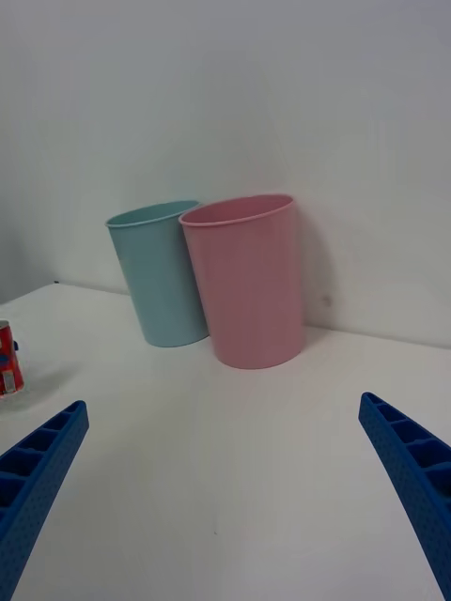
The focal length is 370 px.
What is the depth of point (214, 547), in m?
0.316
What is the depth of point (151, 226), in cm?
54.9
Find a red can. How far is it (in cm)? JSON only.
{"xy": [16, 380], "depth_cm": 55.4}
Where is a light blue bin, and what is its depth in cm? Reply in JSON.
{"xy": [154, 257], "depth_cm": 56.9}
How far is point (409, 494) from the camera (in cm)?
10.8
